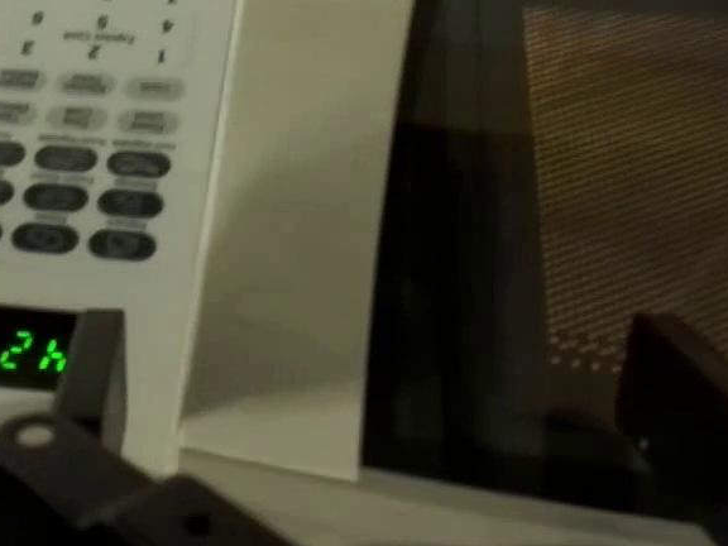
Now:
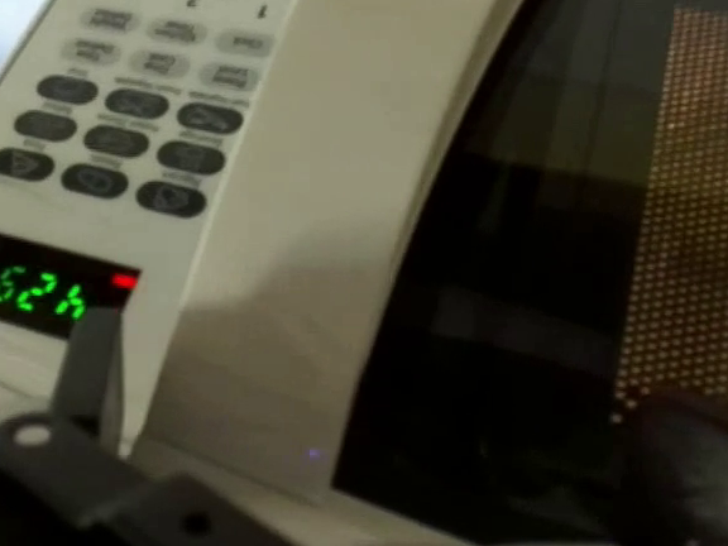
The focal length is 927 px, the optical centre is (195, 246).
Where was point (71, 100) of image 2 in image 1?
[1, 163]
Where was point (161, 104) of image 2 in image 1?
[89, 156]
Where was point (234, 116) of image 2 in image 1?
[162, 159]
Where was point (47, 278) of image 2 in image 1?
[23, 336]
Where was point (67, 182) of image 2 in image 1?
[19, 243]
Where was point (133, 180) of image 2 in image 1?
[82, 232]
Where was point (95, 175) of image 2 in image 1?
[44, 232]
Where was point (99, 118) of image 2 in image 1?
[33, 177]
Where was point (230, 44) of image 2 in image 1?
[139, 91]
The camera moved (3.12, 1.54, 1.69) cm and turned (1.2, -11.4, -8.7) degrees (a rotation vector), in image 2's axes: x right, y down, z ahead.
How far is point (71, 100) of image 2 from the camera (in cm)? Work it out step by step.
Match in image 1: (1, 163)
Lens distortion: small
Without the rotation = (1, 163) rotated by (-1.2, 11.4, 8.7) degrees = (201, 170)
Parallax in x = 201 - 71 = 130 px
Pixels from centre = 201 - 195 = 6 px
Depth = (focal length * move right - pixels from centre * move ahead) / parallax = (927 * 3.12 - 6 * 1.69) / 130 = (2892.24 - 10.14) / 130 = 2882.1 / 130 = 22.2 cm
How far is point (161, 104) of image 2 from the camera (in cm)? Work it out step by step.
Match in image 1: (89, 156)
Lens distortion: small
Without the rotation = (89, 156) rotated by (-1.2, 11.4, 8.7) degrees = (287, 175)
Parallax in x = 287 - 161 = 126 px
Pixels from centre = 287 - 195 = 92 px
Depth = (focal length * move right - pixels from centre * move ahead) / parallax = (927 * 3.12 - 92 * 1.69) / 126 = (2892.24 - 155.48) / 126 = 2736.76 / 126 = 21.7 cm
